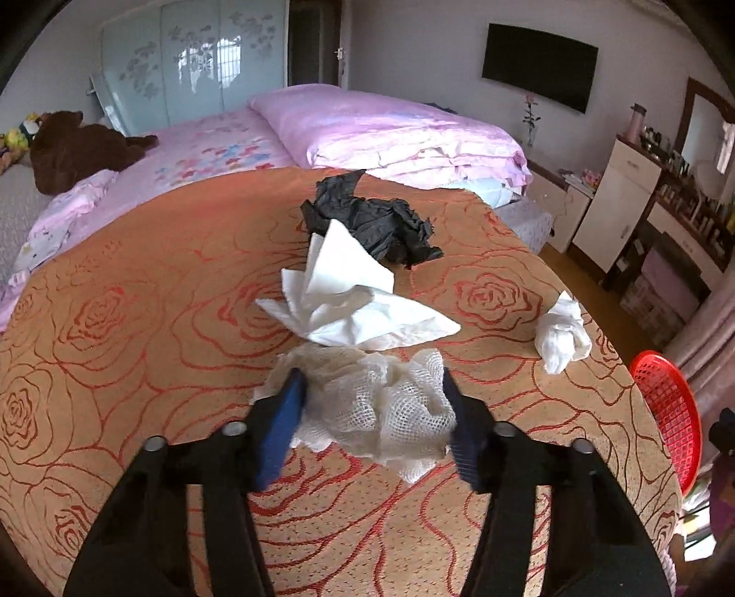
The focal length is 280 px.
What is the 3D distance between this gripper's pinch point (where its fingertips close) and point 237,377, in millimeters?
70

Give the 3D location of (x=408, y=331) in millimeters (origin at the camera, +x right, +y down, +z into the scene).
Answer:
(16, 10, 115)

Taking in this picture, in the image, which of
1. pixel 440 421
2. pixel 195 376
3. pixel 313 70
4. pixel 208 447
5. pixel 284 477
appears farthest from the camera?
pixel 313 70

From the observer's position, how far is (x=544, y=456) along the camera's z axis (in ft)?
0.203

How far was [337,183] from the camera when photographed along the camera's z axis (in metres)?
0.174

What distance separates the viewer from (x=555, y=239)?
54.19 inches

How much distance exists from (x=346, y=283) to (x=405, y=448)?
0.077 meters

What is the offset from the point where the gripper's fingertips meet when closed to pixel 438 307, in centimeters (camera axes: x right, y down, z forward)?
(4.8, -3.4, 5.5)

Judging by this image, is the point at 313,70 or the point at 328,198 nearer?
the point at 328,198

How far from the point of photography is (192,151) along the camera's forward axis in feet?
2.815

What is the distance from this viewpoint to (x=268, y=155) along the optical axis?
0.747m

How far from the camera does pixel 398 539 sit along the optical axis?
0.301 feet

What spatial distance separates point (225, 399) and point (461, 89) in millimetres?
2764

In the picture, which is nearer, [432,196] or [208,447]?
[208,447]

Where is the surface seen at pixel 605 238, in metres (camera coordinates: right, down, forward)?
(1.267, -0.360, 1.085)

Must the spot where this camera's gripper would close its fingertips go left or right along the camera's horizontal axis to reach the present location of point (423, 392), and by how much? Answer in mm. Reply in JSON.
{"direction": "right", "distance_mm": 19}

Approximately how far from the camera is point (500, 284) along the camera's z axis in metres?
0.208

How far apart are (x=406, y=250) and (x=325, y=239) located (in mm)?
69

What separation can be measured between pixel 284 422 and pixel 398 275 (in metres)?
0.144

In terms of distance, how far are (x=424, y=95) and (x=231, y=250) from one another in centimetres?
302.6

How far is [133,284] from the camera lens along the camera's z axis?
0.174 meters

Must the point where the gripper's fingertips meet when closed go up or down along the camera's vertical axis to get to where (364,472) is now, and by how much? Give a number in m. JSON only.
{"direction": "down", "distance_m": 0.041}

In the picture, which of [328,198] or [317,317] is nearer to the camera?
[317,317]

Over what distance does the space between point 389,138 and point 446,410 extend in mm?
695

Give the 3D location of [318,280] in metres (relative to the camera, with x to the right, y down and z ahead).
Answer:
(-0.022, -0.011, 0.126)

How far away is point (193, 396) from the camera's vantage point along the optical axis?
0.126 meters

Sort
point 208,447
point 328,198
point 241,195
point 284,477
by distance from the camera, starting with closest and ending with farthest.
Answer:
point 208,447 < point 284,477 < point 328,198 < point 241,195
